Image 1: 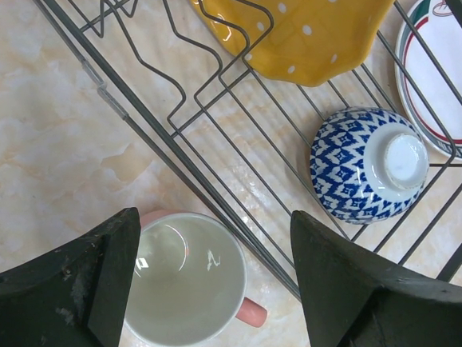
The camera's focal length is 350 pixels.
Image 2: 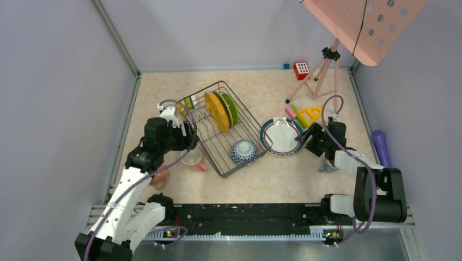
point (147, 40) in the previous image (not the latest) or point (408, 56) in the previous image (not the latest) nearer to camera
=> point (147, 40) in the previous image (not the latest)
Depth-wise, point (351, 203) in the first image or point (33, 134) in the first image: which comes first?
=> point (33, 134) in the first image
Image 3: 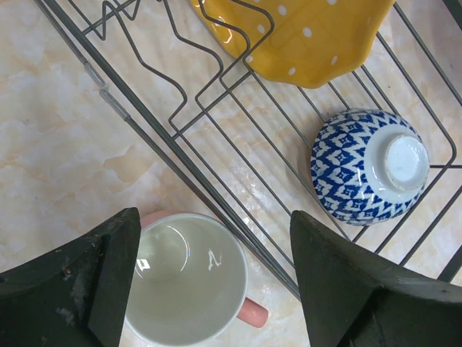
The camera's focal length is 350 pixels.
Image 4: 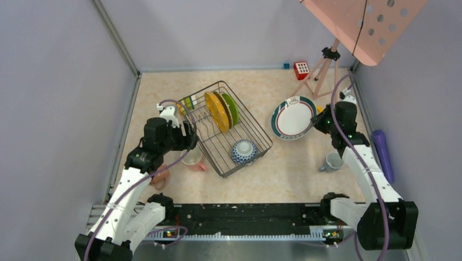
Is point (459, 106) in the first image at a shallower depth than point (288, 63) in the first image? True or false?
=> false
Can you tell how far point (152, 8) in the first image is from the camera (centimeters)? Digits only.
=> 30.6
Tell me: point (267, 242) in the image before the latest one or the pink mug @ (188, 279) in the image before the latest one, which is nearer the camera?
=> pink mug @ (188, 279) in the image before the latest one
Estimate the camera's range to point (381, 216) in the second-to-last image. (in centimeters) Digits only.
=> 31.6
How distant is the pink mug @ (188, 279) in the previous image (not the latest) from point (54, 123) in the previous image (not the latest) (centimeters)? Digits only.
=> 16.9
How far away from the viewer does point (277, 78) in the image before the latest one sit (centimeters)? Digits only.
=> 30.2
